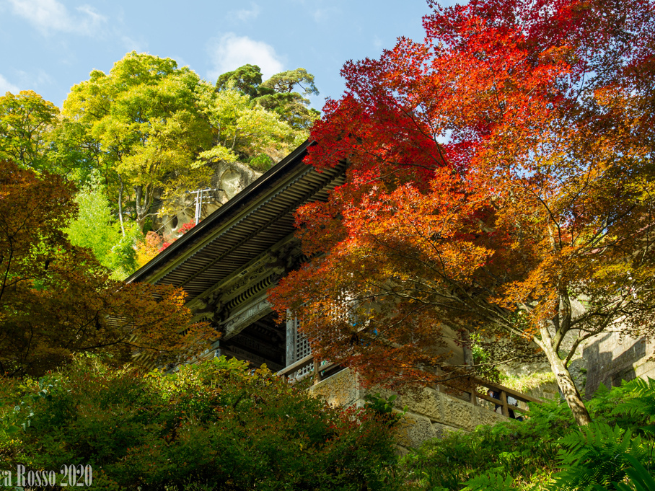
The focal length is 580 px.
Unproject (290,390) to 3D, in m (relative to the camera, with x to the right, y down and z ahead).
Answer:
(-0.44, 1.73, 6.91)

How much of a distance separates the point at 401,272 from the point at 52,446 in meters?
4.27

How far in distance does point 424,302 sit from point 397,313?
0.86m

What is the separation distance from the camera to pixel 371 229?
7389 millimetres

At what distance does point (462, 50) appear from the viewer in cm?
880

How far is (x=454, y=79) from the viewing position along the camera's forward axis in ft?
26.0

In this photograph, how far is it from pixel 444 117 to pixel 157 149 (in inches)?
878

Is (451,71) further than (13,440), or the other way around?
(451,71)

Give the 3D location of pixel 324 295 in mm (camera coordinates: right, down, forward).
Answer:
(-44, 677, 7766)

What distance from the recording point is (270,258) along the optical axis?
12646 mm

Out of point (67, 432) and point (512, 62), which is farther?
point (512, 62)

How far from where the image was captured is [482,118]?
25.4 ft

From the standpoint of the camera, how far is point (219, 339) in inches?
551

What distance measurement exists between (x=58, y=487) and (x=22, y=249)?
4042 millimetres

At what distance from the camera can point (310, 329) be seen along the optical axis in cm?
812

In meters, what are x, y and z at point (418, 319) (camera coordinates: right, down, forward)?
(1.27, 1.05, 8.18)

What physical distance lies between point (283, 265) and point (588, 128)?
7.14 meters

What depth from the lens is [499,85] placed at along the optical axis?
754 centimetres

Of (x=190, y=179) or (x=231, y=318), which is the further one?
(x=190, y=179)

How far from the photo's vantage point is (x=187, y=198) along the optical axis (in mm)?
27676

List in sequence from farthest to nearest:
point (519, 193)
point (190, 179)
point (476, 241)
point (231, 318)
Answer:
1. point (190, 179)
2. point (231, 318)
3. point (476, 241)
4. point (519, 193)

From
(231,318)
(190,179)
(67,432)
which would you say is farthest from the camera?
(190,179)

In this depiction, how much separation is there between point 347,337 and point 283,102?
105 feet
